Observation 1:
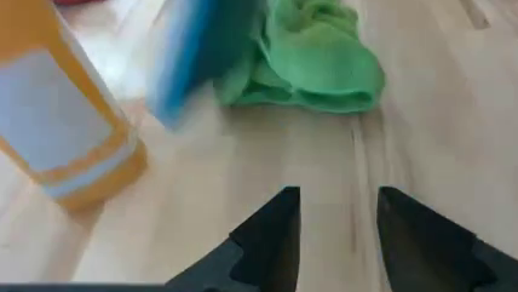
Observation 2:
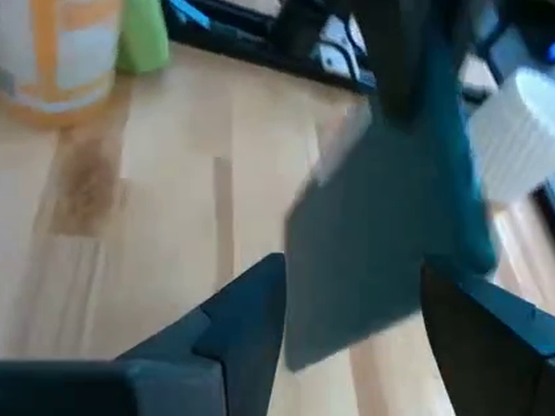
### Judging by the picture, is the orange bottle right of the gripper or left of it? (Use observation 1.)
left

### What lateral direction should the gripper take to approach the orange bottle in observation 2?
left

